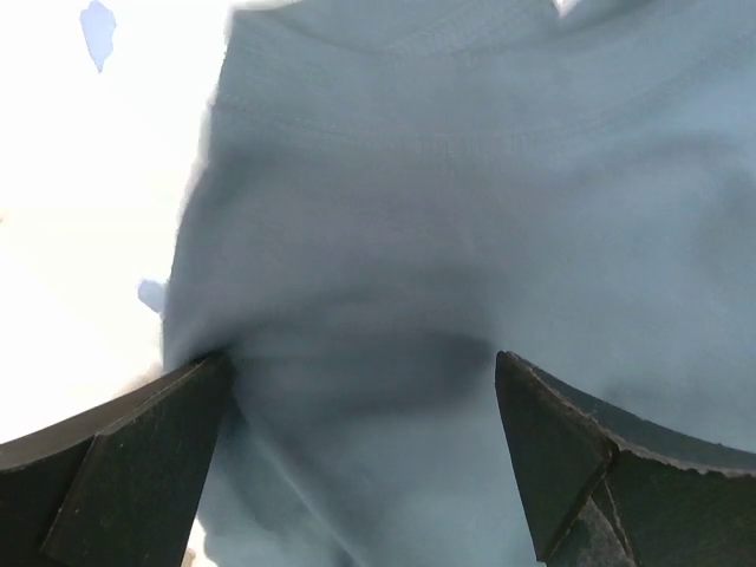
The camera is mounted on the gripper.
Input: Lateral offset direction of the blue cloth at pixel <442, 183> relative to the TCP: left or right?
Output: right
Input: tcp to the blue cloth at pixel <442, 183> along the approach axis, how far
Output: 3.7 cm
